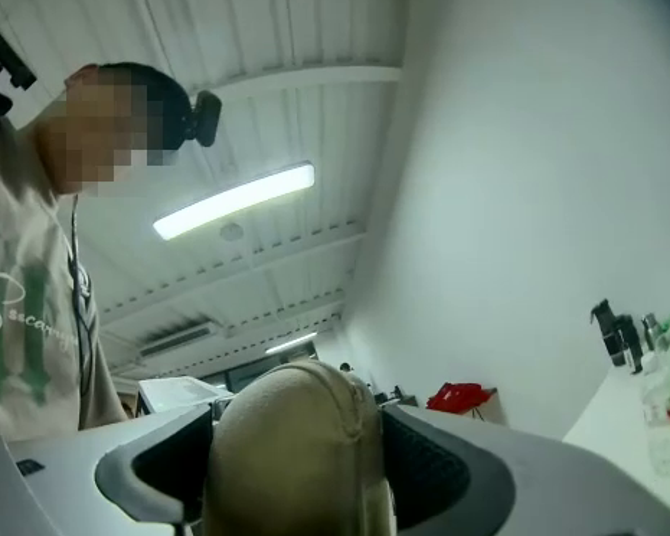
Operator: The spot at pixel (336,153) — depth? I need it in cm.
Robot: Approx. 187.0 centimetres.
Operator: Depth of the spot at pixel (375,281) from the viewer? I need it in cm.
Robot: Approx. 294.3 centimetres.
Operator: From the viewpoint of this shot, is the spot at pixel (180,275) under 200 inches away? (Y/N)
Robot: Y.
